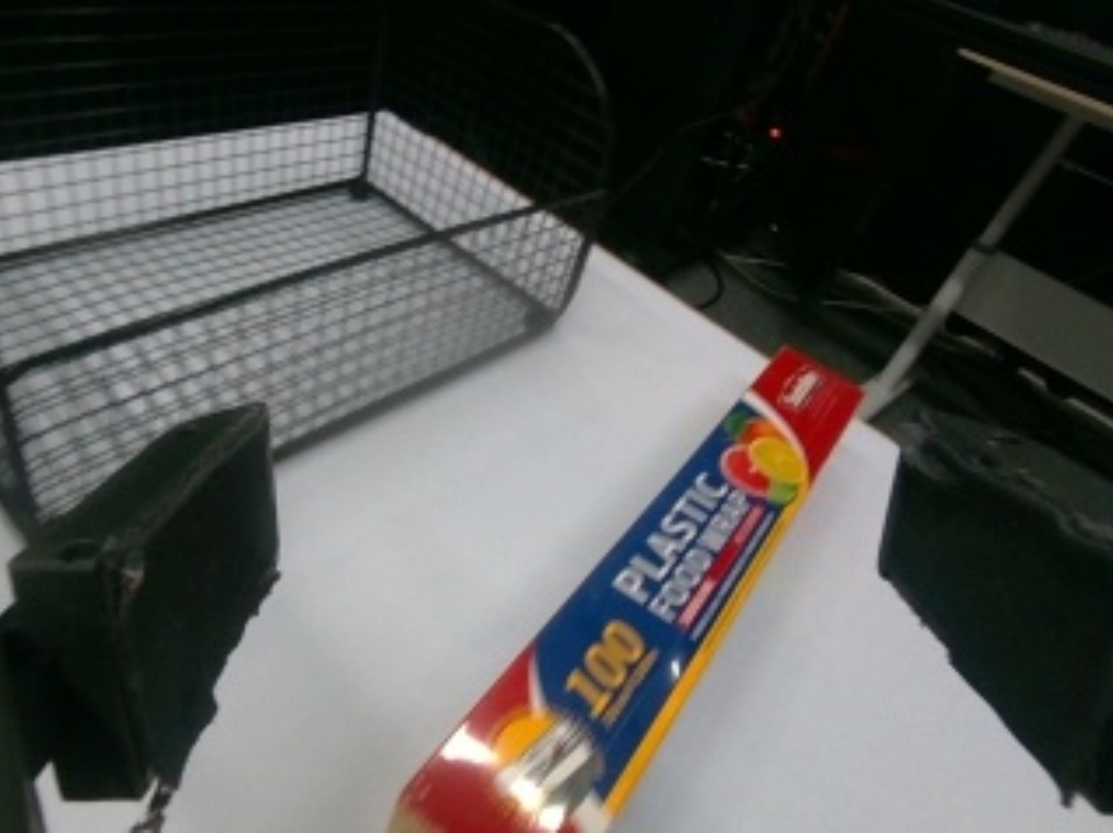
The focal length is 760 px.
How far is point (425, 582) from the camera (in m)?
0.328
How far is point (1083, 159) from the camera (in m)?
1.556
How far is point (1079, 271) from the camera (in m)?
1.635
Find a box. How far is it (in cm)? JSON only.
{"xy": [673, 589], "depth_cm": 28.8}
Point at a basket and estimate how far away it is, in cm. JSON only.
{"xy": [197, 257], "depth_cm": 46.1}
